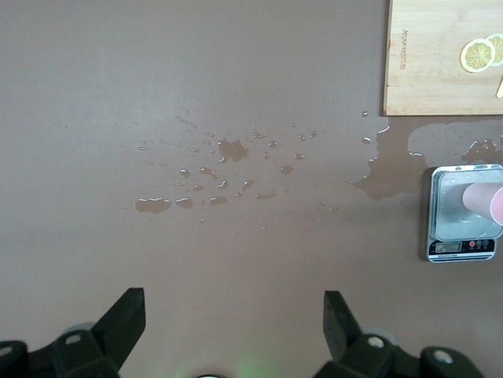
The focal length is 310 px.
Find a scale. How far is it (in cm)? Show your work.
Location: (461, 235)
Edge pixels: (464, 165), (464, 261)
Size in the image = 261 - 165 = 96 px
Real size ≈ 20.3 cm
Depth = focal length × real size / size in the image = 310 × 20.3 / 96 = 65.6 cm
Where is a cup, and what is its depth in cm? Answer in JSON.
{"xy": [482, 197], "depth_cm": 53.1}
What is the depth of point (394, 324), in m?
0.687
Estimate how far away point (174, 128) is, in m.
0.594
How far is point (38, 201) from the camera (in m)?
0.615
